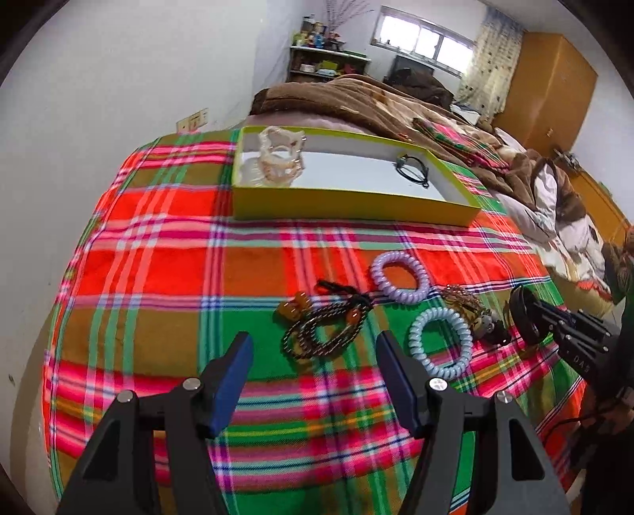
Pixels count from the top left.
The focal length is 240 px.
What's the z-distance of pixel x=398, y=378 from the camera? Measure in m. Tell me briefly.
From where the picture was taken, pixel x=398, y=378 is about 0.08 m away.

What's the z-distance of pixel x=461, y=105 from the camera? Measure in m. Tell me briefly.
From where the picture was taken, pixel x=461, y=105 is about 1.74 m away.

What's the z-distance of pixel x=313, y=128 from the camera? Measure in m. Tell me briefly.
From where the picture was taken, pixel x=313, y=128 is about 0.28 m away.

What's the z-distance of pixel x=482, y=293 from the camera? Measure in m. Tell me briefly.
From where the picture was taken, pixel x=482, y=293 is about 0.20 m away.

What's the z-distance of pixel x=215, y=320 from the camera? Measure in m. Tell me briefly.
From where the picture was taken, pixel x=215, y=320 is about 0.14 m away.

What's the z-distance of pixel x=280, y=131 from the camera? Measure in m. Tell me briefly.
From where the picture was taken, pixel x=280, y=131 is about 0.24 m away.

